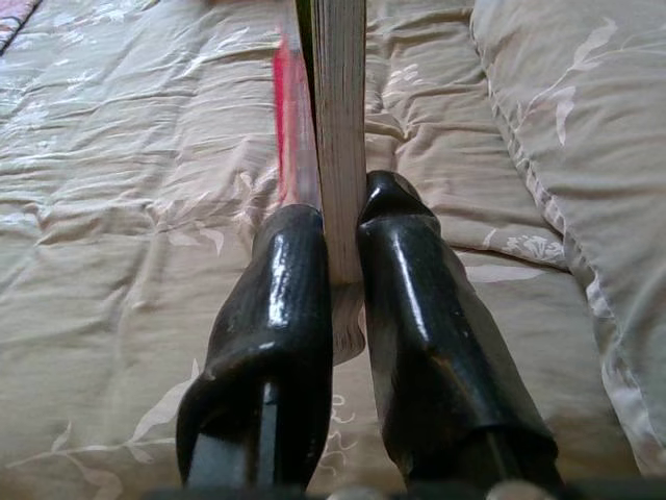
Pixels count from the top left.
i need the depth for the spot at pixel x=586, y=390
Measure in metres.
0.226 m

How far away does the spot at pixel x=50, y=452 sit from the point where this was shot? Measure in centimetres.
24.3 cm

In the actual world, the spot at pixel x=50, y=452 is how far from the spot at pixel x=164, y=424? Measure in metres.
0.070 m

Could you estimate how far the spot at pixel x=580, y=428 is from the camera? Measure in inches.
8.7 in

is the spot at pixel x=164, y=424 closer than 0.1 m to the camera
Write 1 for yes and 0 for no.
0

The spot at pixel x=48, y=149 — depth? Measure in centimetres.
42.0 cm

